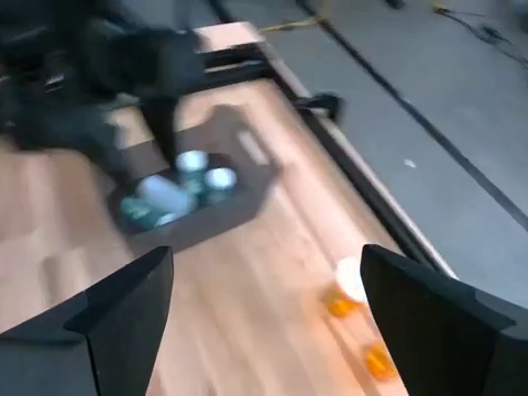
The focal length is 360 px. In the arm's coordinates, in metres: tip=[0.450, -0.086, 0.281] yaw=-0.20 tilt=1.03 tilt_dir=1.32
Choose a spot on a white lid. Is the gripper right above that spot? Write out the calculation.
White lid: at (220, 177)
Spot straight below the gripper: below the picture
Offset right in the picture ≈ -0.017 m
Offset up in the picture ≈ 0.215 m
Picture right, in the arm's axes = (cos(yaw), sin(yaw)) = (cos(-0.20), sin(-0.20)) = (0.980, -0.199)
Picture up, in the arm's axes = (-sin(yaw), cos(yaw)) = (0.199, 0.980)
Move = offset right × picture right + offset up × picture up = -0.017 × (0.980, -0.199) + 0.215 × (0.199, 0.980) = (0.026, 0.214) m
Goal = tip + move = (0.450, -0.086) + (0.026, 0.214) = (0.476, 0.128) m
Length of the move = √(0.026² + 0.214²) = 0.216 m
Lined up (within 0.02 m)? 0.216 ≥ 0.02, so no
